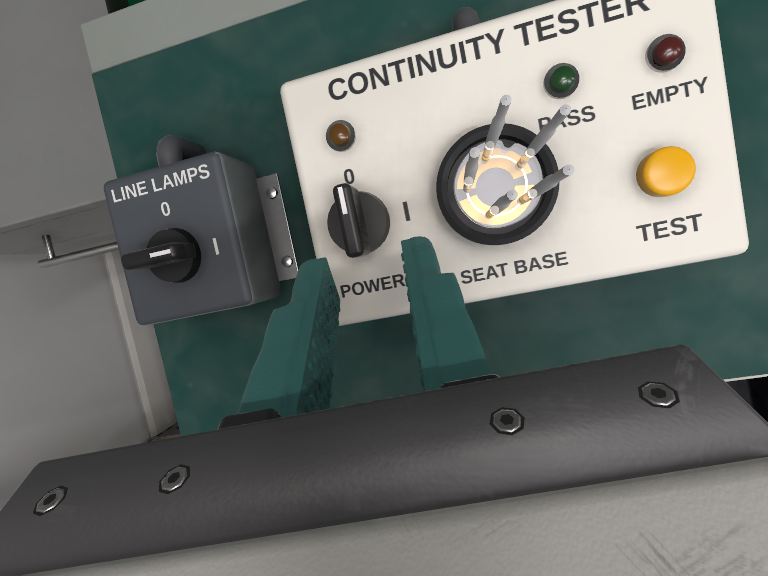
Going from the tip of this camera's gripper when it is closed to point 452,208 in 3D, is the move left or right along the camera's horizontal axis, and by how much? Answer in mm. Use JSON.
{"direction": "right", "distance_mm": 38}

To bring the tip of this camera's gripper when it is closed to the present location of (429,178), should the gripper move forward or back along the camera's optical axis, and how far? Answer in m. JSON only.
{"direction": "forward", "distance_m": 0.048}

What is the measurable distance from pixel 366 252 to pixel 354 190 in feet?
0.096

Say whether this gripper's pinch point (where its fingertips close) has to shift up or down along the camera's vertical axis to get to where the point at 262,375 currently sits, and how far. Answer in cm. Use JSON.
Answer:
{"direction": "down", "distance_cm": 2.7}

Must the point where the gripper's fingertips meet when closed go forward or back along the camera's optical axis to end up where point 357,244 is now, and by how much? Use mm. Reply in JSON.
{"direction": "forward", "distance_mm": 33}

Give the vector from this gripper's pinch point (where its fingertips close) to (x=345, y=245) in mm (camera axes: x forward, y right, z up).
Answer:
(34, -12, 13)

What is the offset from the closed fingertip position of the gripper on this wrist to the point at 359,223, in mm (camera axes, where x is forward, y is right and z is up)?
(35, -6, 23)

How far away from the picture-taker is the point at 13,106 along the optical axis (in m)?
0.471

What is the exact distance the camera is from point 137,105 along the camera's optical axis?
28.2 cm

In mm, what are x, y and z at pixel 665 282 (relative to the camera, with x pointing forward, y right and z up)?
(237, 163, 3)

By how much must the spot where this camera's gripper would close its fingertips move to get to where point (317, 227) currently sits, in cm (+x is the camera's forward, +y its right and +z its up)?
(6.0, -2.9, 2.5)

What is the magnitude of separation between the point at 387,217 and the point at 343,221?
2.7cm

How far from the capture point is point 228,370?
0.291 m

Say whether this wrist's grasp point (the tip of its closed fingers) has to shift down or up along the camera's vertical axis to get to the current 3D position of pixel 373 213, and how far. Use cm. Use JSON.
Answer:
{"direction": "up", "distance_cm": 3.0}

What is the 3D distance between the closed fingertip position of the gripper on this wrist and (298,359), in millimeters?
59

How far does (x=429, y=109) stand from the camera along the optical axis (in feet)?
0.646

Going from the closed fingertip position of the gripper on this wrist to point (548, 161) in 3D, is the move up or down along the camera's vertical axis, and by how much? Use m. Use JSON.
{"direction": "up", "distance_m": 0.049}

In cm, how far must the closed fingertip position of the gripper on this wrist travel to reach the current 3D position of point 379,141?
8.3

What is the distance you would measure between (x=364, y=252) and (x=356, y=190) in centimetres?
3.1

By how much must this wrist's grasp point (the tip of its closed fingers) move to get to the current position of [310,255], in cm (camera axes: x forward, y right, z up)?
(12.0, -4.3, 1.5)
